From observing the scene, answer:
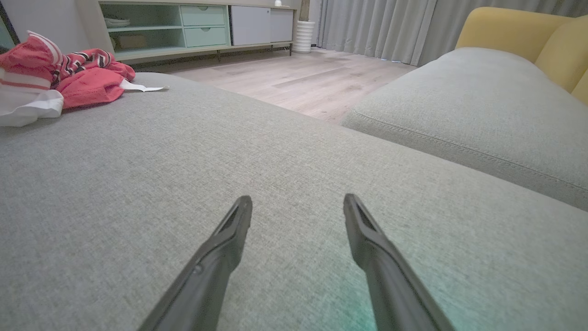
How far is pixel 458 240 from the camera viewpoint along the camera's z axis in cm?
13.4

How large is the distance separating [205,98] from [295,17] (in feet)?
9.376

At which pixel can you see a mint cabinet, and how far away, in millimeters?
(201, 22), 1810 millimeters

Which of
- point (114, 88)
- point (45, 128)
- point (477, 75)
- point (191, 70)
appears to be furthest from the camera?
point (191, 70)

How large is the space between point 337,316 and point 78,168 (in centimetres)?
20.5

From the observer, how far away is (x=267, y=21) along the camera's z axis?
2.273 metres

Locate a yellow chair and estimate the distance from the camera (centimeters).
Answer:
(528, 32), 163.0 centimeters

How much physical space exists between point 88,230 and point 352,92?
1814mm

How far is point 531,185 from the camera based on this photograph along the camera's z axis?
12.91 inches

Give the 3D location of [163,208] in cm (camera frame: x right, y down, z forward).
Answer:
(-8.0, 1.5, 13.7)

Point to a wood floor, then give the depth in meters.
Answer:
(299, 82), 1.811 meters

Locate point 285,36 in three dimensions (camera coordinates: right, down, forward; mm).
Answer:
(-97, -1687, 2570)

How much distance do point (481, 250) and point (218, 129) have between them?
0.760 ft

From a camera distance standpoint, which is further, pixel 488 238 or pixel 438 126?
pixel 438 126

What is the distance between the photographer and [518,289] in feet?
0.362

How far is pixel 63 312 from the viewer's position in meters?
0.090

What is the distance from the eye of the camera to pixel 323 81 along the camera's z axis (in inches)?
74.99

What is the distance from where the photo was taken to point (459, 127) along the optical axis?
0.383 m

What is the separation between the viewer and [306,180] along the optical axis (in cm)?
16.8

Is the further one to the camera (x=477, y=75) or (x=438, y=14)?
(x=438, y=14)
